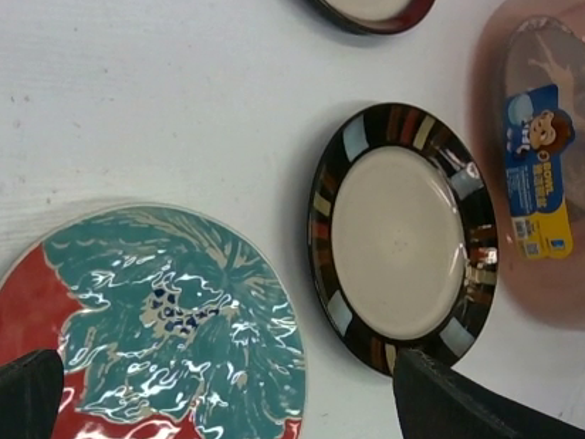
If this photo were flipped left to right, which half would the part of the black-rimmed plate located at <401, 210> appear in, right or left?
Left.
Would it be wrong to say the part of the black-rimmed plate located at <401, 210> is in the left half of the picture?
Yes.
